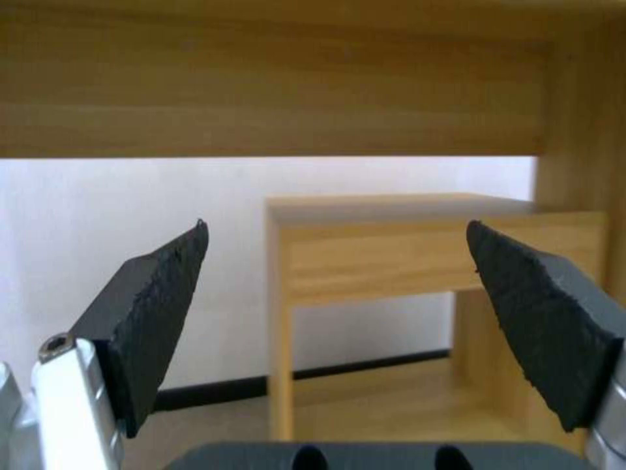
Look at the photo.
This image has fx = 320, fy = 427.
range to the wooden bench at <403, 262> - 15.9 inches
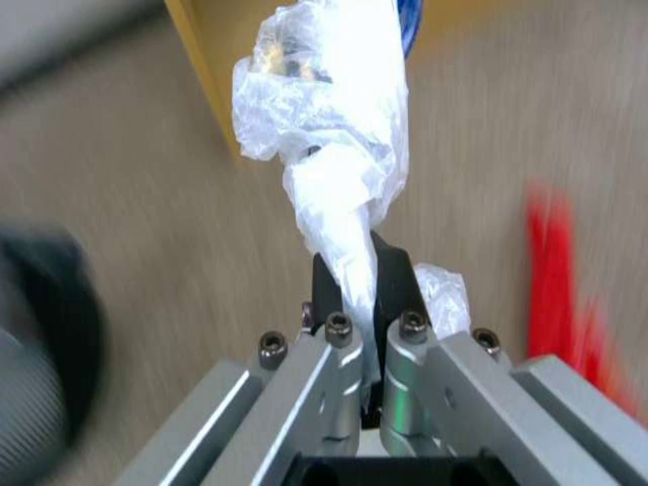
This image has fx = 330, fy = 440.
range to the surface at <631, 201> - 13.4 inches
